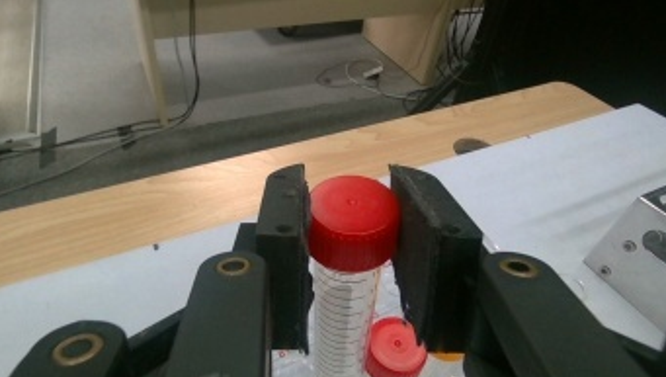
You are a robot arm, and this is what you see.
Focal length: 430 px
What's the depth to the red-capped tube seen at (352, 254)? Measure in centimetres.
10
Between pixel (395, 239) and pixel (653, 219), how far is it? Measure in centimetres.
28
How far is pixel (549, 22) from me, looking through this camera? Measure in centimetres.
124
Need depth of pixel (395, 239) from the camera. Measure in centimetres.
10
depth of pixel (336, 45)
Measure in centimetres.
224
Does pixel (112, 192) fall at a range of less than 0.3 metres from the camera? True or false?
False.
